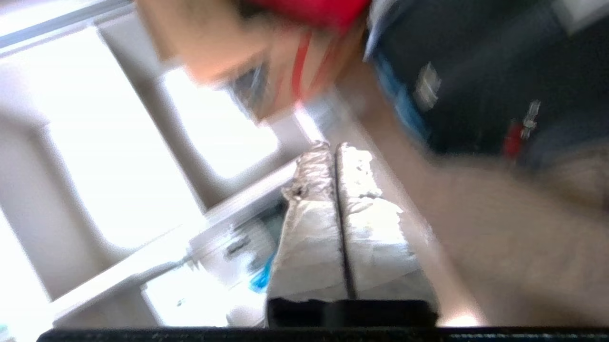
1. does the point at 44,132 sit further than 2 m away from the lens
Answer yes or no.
No
